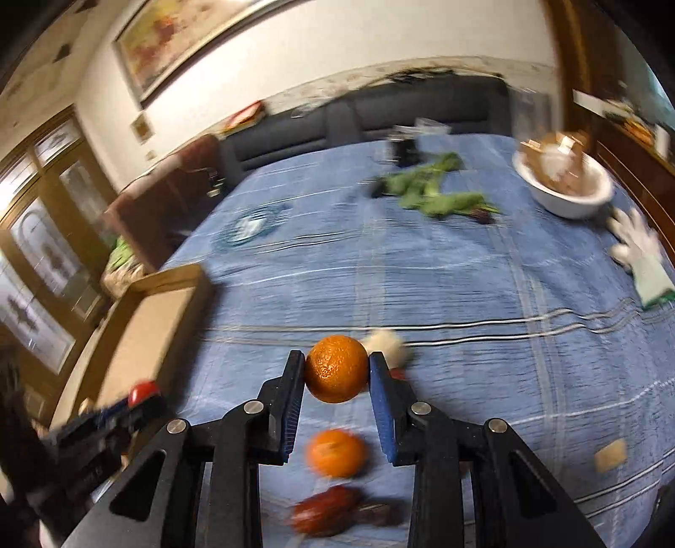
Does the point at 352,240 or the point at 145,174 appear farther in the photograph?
the point at 145,174

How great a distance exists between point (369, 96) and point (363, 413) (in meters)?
1.346

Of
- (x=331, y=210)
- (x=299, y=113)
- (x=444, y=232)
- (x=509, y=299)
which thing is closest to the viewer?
(x=509, y=299)

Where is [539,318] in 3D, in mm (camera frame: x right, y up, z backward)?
(177, -24, -170)

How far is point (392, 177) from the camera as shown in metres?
0.381

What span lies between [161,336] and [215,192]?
4.866 feet

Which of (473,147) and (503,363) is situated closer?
(503,363)

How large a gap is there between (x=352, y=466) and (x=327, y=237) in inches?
10.74

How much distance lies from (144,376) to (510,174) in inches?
24.32

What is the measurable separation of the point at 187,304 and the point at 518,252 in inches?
15.05

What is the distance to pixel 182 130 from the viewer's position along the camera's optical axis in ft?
5.272

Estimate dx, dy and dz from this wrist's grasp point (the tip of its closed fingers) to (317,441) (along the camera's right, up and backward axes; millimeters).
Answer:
(-11, -62, -19)

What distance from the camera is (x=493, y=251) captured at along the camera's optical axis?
0.227 metres

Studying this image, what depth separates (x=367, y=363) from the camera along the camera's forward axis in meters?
0.113

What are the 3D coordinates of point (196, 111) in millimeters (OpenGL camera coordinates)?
(-1065, 1394, -1448)

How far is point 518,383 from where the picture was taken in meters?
0.147

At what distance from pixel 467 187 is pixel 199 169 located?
5.681 feet

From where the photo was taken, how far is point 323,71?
1.100 meters

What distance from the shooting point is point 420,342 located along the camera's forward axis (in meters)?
0.201

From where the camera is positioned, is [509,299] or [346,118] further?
[346,118]

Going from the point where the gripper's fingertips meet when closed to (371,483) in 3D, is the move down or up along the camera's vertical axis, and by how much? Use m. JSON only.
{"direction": "down", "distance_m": 0.093}

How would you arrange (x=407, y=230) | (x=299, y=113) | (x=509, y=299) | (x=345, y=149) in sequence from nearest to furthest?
1. (x=509, y=299)
2. (x=407, y=230)
3. (x=345, y=149)
4. (x=299, y=113)

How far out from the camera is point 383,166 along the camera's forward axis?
45.2 cm

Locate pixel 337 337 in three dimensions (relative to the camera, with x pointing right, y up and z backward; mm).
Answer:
(2, -22, -121)

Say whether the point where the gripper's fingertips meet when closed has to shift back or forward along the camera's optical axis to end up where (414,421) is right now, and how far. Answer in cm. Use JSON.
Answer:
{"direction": "back", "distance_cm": 5.8}

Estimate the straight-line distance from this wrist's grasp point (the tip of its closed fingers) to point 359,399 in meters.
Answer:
0.075

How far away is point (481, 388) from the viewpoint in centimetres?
15.8
